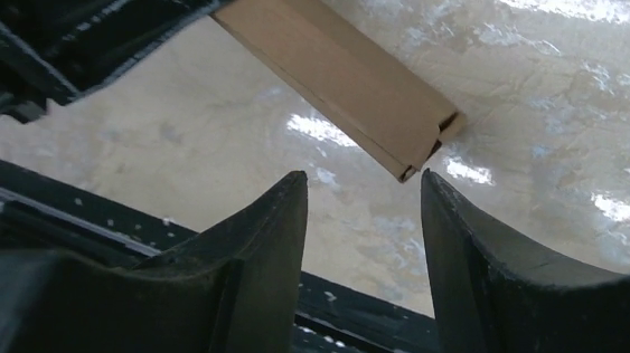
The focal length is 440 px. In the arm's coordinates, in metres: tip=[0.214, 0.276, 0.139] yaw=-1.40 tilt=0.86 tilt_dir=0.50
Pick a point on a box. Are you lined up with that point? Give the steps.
Box: pixel (396, 117)
Going straight down, the gripper lands at: (393, 164)
Gap right in the image: about 0.000 m
Gap up in the image: about 0.018 m
Image right, in the arm's axes = (cos(yaw), sin(yaw)) = (cos(-1.40), sin(-1.40)) = (0.170, -0.985)
Image up, in the arm's axes = (-sin(yaw), cos(yaw)) = (0.985, 0.170)
Move = gap right * image right + gap up * image up = 0.000 * (0.170, -0.985) + 0.018 * (0.985, 0.170) = (0.018, 0.003) m
Target = tip + move = (0.214, 0.276) + (0.018, 0.003) = (0.232, 0.279) m
Distance to move = sqrt(0.018^2 + 0.003^2) = 0.018 m
Lined up (within 0.02 m)? 0.018 < 0.02, so yes
